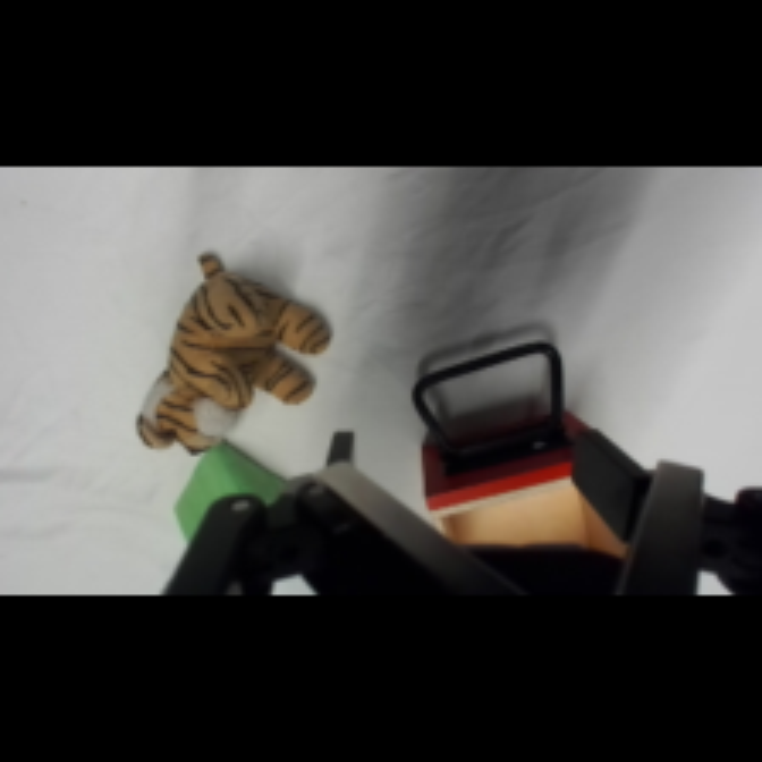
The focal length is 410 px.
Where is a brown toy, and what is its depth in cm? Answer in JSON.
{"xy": [229, 335], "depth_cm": 23.2}
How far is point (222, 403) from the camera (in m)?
0.25
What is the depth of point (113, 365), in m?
0.32
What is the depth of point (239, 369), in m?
0.25
